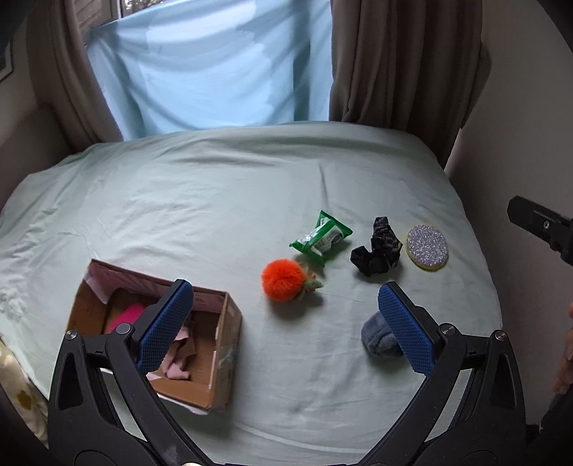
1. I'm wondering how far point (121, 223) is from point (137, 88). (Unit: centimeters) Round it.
roughly 75cm
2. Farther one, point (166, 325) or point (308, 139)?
point (308, 139)
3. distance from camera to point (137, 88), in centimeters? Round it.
roughly 72cm
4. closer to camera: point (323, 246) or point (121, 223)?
point (323, 246)
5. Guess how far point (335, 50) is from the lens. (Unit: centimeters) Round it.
roughly 51cm
